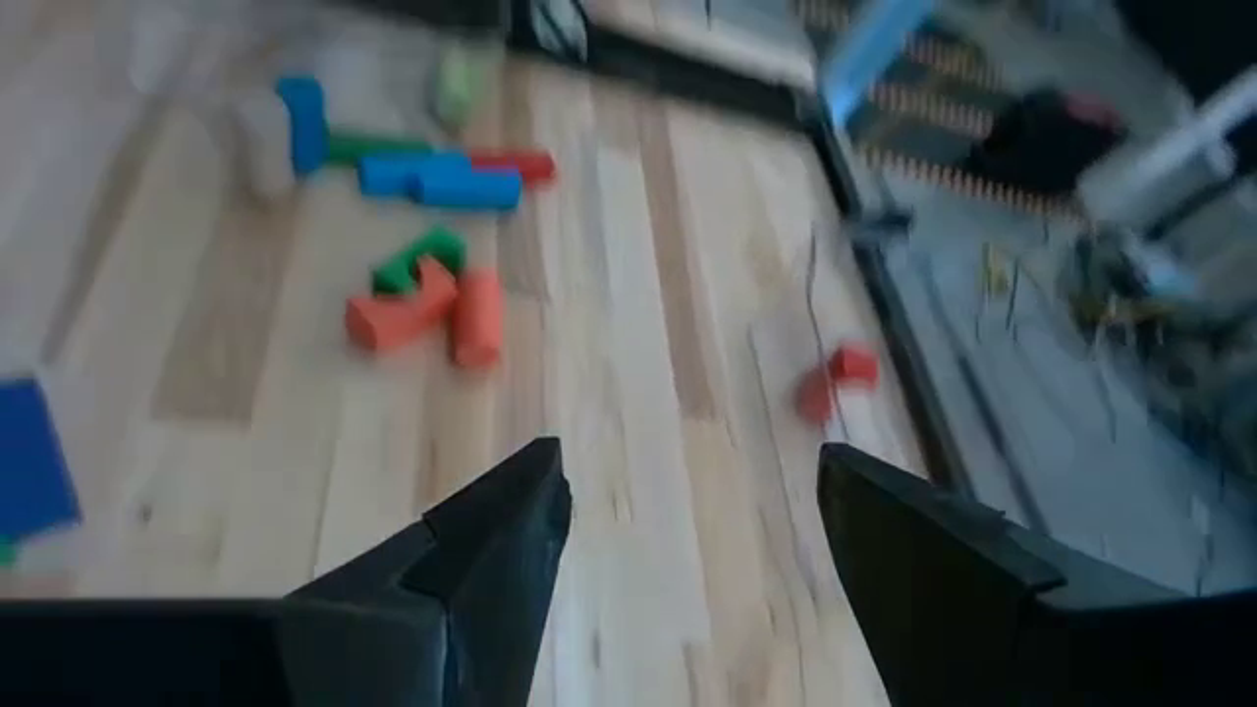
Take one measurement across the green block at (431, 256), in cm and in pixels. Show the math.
Real size ~ 6.2 cm
Opposite edges: (373, 277), (463, 245)
Size in the image = sqrt((463 - 373)**2 + (277 - 245)**2) = 96 px
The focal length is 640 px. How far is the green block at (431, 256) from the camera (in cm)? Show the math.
Distance = focal length * real size / size in the image = 640 * 6.2 / 96 = 41.3 cm
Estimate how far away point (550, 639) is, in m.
0.344
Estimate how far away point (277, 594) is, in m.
0.305
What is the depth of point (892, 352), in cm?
58.1
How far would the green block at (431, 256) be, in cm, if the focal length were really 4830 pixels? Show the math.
Distance = focal length * real size / size in the image = 4830 * 6.2 / 96 = 311.9 cm
